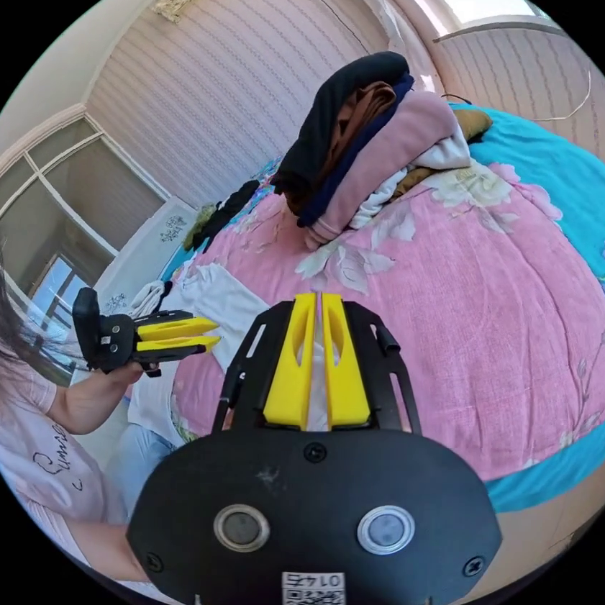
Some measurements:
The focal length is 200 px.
Say which is nearer to the lens: the surface at (x=481, y=246) or the surface at (x=312, y=209). surface at (x=481, y=246)
Give the 3D distance separating the surface at (x=472, y=152) and the surface at (x=481, y=246). I need it in meters. Digits only. 0.259
What is the distance between the camera and the surface at (x=472, y=152), in meters? Digits only. 0.238
What's the distance from my viewpoint to the surface at (x=442, y=239), in meters? Digits only. 0.221
Can you measure the surface at (x=350, y=349) to the surface at (x=176, y=203), in meters? Digits only. 2.812
